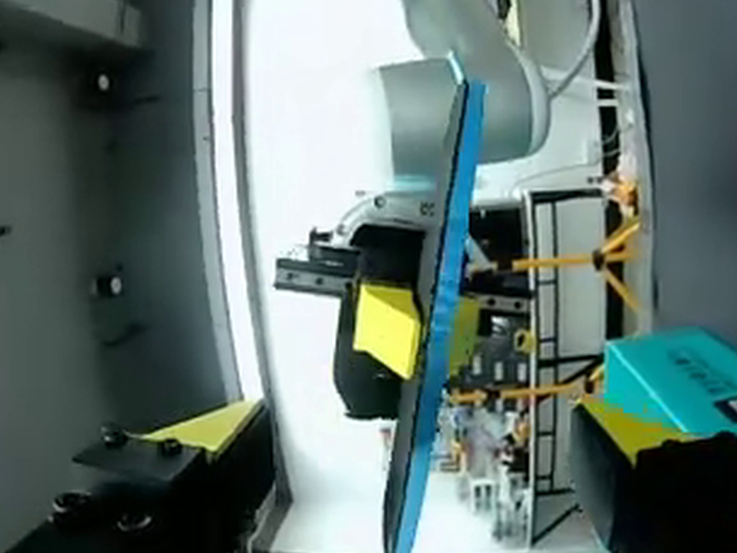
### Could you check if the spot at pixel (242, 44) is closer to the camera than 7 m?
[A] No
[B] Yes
B

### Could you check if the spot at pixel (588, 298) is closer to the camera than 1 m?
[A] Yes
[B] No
B

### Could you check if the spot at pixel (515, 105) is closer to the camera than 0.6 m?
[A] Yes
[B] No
A

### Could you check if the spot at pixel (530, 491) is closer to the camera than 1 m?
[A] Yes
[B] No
B

